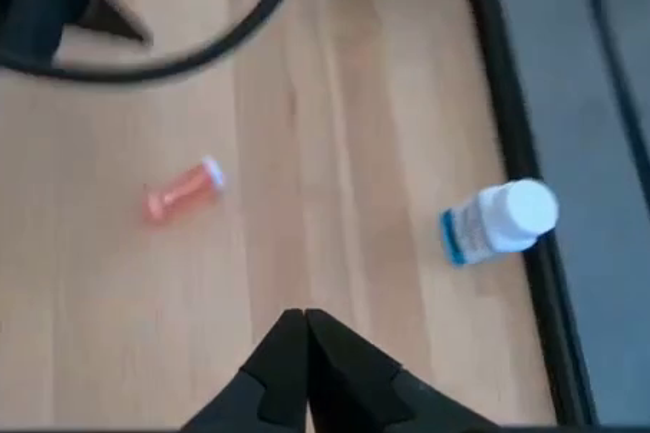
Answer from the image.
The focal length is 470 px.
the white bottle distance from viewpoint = 33 centimeters
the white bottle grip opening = 5 centimeters
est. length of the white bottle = 9 centimeters
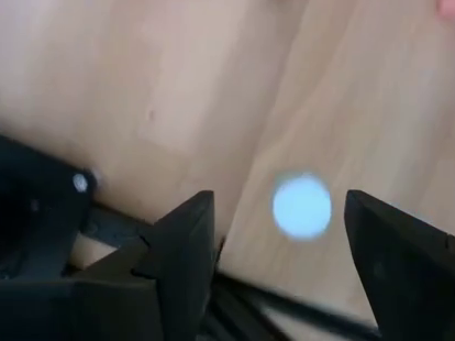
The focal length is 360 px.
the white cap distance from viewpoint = 22 centimeters
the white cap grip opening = 4 centimeters
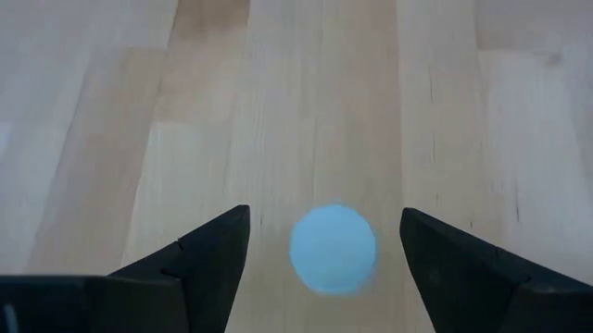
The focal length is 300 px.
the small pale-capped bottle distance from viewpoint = 9 centimeters
